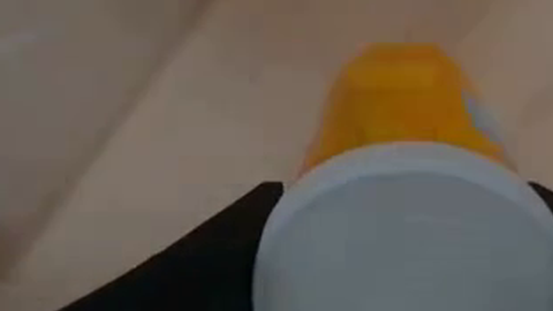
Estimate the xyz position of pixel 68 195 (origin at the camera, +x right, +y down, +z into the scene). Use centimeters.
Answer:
(-6.7, 1.3, 19.9)

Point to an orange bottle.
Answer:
(400, 98)

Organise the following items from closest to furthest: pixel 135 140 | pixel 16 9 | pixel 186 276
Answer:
1. pixel 186 276
2. pixel 16 9
3. pixel 135 140

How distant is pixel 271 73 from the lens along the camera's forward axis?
0.593 feet

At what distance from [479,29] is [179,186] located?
0.367 ft

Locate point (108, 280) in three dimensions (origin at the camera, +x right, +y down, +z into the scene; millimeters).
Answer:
(-59, 44, 219)

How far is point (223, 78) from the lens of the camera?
18.1cm

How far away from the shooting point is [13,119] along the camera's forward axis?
185 mm

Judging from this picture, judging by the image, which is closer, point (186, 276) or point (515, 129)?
point (186, 276)

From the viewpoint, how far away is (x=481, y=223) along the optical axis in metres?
0.071

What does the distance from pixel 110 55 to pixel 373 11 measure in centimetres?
8.0

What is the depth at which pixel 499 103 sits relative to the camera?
188mm

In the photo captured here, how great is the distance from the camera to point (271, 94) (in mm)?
184

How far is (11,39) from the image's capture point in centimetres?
17.4

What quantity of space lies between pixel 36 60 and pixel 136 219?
0.062 metres

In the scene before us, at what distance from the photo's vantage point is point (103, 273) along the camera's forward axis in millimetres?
217
